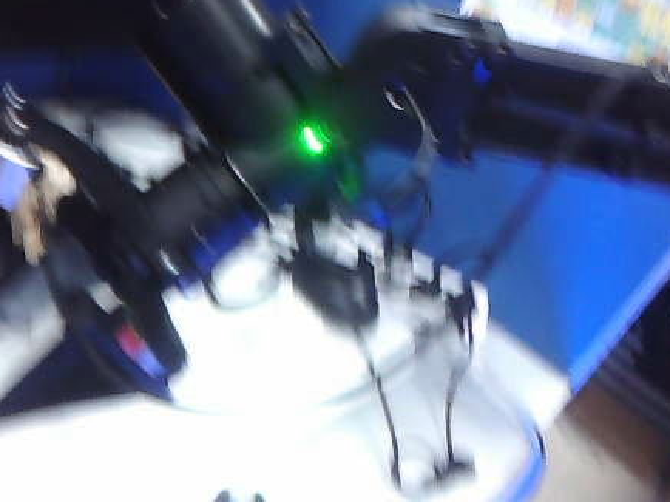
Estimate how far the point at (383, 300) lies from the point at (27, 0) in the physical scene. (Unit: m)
Just about 0.436 m.

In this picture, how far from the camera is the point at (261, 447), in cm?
49.2 cm or so.

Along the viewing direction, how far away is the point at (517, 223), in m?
Maybe 0.785 m.

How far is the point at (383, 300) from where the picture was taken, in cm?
Roughly 73.9 cm from the viewpoint.

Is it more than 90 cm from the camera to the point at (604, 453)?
Yes

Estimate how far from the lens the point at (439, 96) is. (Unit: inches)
I'd say 12.0 in.

